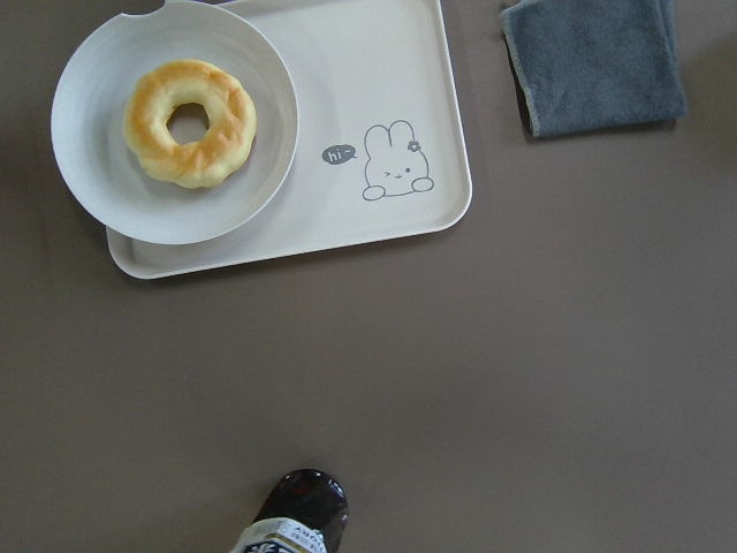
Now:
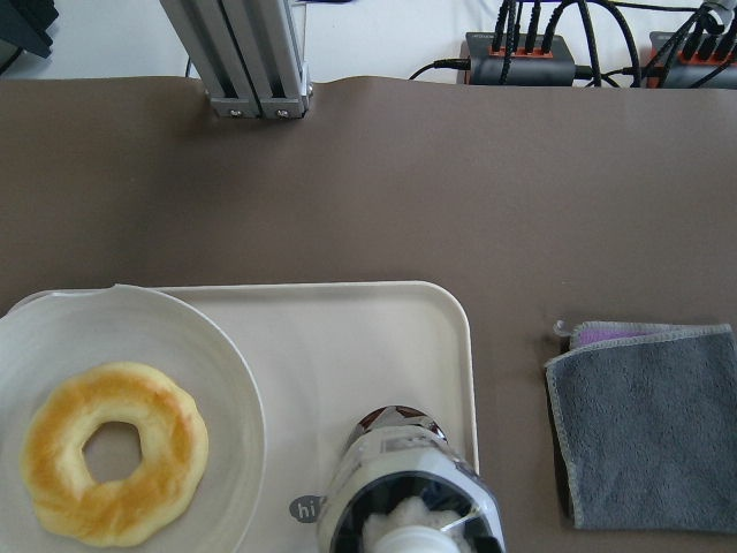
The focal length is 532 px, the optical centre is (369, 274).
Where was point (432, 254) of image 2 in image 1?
out of view
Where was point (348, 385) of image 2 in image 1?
[352, 63]
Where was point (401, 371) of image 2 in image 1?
[391, 47]
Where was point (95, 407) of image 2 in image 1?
[169, 87]
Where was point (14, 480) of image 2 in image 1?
[121, 162]
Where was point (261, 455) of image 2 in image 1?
[295, 112]
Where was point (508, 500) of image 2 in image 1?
[483, 128]
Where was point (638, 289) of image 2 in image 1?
out of view
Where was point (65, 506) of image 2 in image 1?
[162, 156]
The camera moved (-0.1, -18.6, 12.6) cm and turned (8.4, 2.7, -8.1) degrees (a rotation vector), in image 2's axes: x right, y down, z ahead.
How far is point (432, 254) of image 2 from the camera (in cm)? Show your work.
In image 1: out of view, so can't triangulate
Depth ≈ 36.8 cm
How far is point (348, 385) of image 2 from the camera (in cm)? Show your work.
In image 1: (352, 63)
Lens distortion: small
Without the rotation = (352, 63) rotated by (-8.4, -2.7, 8.1) degrees = (351, 146)
Parallax in y = 146 − 385 = -239 px
Pixels from centre = 146 − 274 = -128 px
Depth = (focal length × move down − pixels from centre × move ahead) ÷ parallax = (532 × (-18.6) − (-128) × 12.6) ÷ (-239) = (-9895.2 − (-1612.8)) ÷ (-239) = -8282.4 ÷ (-239) = 34.7 cm
